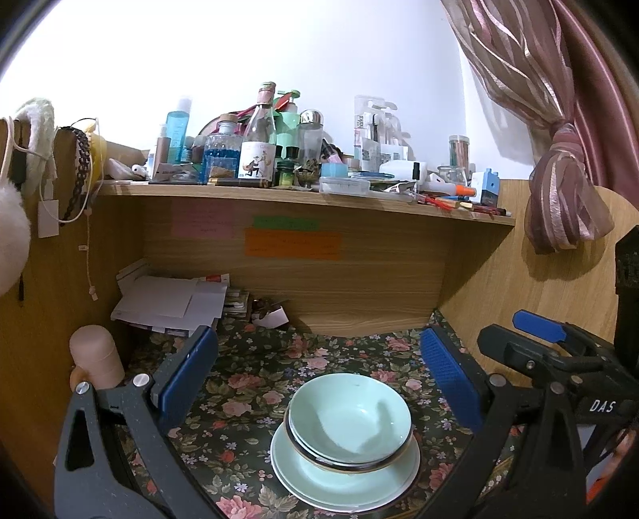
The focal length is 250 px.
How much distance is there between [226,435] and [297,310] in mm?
341

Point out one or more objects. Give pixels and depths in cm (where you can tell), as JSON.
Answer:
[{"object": "bowls", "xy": [349, 419], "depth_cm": 27.6}, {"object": "worktop", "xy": [248, 383], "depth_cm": 39.1}, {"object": "pink curtain", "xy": [560, 160]}, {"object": "plates", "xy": [343, 475]}, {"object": "shelf", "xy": [304, 201], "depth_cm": 30.1}]

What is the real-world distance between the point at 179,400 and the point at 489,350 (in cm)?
14.7

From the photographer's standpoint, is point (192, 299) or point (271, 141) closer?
point (271, 141)

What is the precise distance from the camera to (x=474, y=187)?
0.439m

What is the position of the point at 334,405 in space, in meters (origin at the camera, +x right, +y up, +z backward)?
(0.020, -0.199, -0.292)

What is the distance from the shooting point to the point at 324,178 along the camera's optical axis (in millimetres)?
283

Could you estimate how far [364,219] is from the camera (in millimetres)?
542

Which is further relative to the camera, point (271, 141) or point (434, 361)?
point (271, 141)

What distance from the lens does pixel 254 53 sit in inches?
16.16

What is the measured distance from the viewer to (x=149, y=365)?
1.139 ft

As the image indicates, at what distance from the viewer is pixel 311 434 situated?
239 millimetres

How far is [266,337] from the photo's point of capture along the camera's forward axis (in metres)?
0.452

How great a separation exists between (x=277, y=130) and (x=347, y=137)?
7.05 inches

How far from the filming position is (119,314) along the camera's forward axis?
12.52 inches

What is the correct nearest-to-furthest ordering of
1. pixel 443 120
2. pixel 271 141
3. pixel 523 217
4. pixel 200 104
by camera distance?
pixel 271 141, pixel 523 217, pixel 200 104, pixel 443 120

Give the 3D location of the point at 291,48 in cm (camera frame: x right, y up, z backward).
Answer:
(-6.8, 50.3, -42.2)

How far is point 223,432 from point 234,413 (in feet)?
0.153
